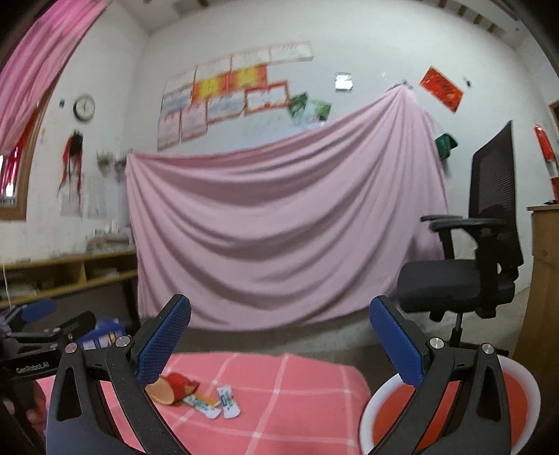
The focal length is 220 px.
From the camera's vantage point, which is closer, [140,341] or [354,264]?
[140,341]

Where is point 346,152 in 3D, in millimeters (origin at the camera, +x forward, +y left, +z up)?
(1010, -352, 419)

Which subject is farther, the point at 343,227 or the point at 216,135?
the point at 216,135

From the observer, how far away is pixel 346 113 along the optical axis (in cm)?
103.9

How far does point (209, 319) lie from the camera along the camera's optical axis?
1.061 m

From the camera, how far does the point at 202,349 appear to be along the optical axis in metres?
1.198

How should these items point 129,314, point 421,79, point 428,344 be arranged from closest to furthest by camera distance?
point 428,344 → point 421,79 → point 129,314

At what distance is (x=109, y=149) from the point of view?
1152mm

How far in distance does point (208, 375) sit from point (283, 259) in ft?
2.527

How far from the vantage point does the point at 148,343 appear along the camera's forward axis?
0.066 m

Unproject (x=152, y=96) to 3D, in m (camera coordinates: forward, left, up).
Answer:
(1.238, 0.997, 1.091)

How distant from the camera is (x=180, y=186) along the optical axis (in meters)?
1.124

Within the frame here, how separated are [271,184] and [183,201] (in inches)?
19.93

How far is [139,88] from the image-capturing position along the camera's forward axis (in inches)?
49.73

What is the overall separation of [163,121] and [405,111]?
5.189ft

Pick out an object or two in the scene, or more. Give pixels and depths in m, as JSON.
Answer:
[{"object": "cup", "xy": [173, 387], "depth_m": 0.224}]

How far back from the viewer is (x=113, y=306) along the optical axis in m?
1.089

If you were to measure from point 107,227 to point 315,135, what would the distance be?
1374mm
